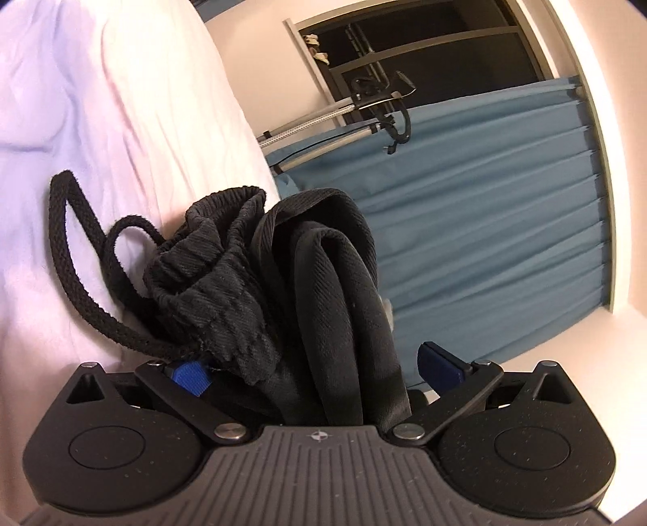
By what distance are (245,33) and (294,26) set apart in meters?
0.254

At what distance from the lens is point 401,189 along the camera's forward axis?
142.7 centimetres

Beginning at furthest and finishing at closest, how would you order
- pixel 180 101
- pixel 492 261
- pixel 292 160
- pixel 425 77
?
1. pixel 492 261
2. pixel 425 77
3. pixel 292 160
4. pixel 180 101

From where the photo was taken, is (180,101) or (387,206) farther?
(387,206)

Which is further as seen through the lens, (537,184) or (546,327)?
(546,327)

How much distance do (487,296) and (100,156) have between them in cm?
187.2

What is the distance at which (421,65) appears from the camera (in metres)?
1.284

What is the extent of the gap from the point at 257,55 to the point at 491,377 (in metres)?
1.643

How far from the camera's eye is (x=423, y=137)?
130.2 cm

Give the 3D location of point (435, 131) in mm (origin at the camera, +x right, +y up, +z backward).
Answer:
(563, 680, -1284)

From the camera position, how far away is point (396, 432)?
2.37 inches

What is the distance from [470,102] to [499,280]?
3.273 ft

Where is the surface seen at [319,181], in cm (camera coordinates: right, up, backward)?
(0.5, 43.9, -142.7)

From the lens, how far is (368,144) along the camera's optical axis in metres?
1.331

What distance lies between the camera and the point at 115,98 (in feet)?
0.558

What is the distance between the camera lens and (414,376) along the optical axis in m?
1.910

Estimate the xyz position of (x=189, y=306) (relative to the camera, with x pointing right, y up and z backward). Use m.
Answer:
(-0.053, -0.014, -0.118)

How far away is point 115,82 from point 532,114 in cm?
179.0

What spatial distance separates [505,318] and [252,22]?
2.253 m

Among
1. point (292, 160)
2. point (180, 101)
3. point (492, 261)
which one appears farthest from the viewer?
point (492, 261)

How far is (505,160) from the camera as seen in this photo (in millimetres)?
1303

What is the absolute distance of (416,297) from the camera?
1.646 metres

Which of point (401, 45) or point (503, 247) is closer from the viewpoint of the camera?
point (401, 45)
